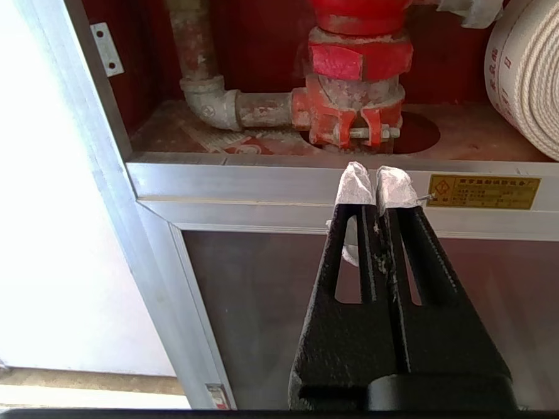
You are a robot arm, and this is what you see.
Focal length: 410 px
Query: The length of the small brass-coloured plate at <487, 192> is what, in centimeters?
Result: 9.2 cm end to end.
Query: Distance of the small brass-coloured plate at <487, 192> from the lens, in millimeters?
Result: 352 mm from the camera.
